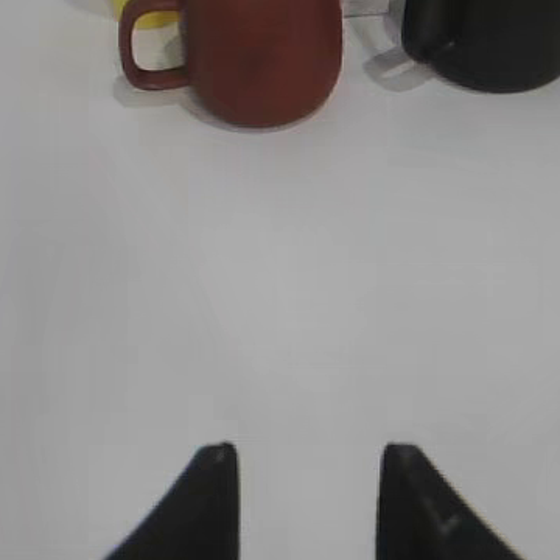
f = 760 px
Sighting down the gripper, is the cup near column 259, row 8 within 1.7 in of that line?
No

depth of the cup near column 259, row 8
Approx. 14.3 in

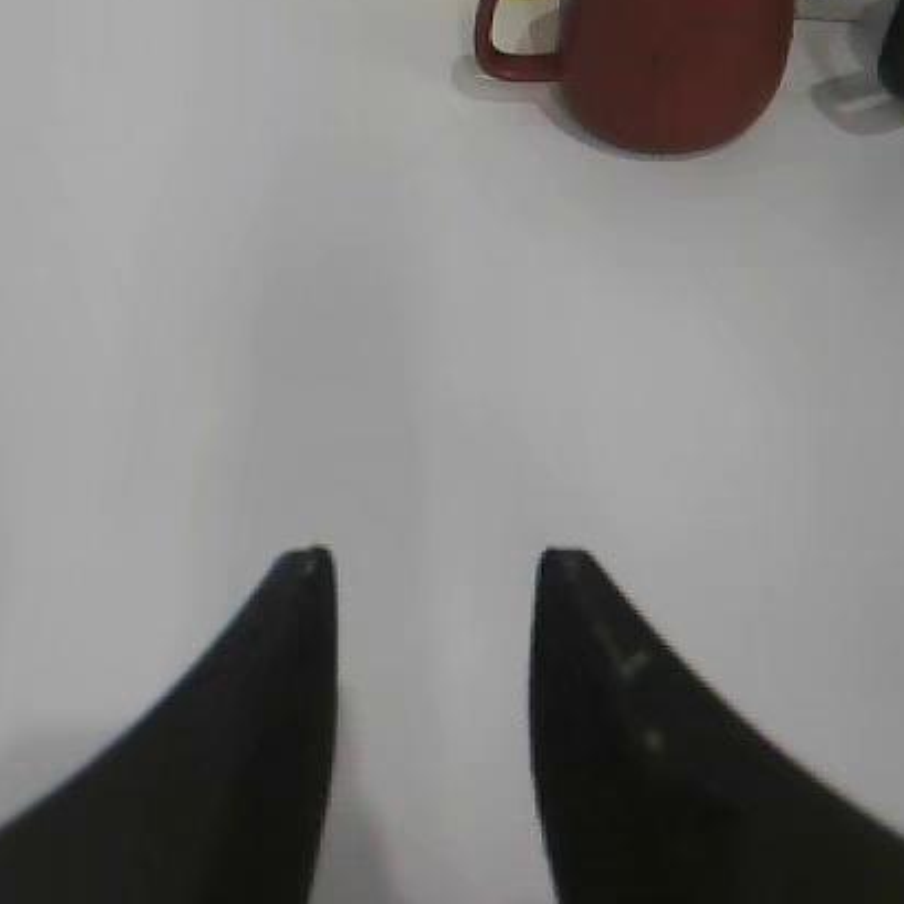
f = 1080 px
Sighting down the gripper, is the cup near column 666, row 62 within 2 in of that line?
No

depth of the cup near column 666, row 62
Approx. 15.3 in

